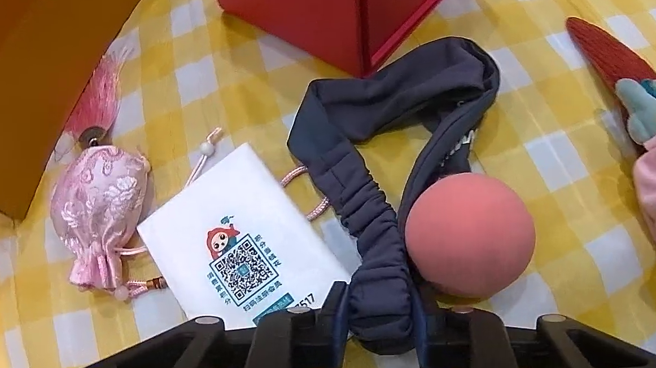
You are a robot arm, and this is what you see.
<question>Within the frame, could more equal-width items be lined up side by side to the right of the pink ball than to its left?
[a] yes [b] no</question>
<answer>b</answer>
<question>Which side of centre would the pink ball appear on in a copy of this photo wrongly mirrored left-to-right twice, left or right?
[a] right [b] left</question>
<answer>a</answer>
